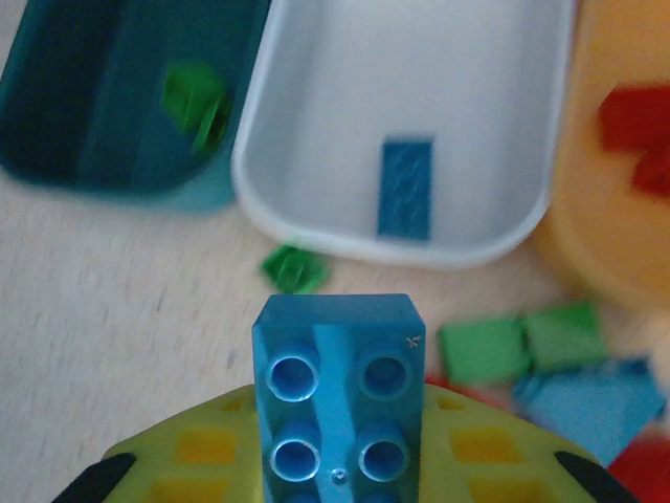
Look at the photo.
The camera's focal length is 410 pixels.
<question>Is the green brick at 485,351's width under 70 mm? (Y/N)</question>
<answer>Y</answer>
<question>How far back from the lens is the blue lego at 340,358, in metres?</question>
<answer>About 0.070 m.</answer>
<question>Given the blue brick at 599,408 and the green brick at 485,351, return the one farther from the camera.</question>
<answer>The green brick, by depth.</answer>
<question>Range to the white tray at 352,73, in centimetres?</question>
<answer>29.4 cm from the camera.</answer>
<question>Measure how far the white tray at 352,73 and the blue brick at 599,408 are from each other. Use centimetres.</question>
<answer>25.2 cm or so.</answer>
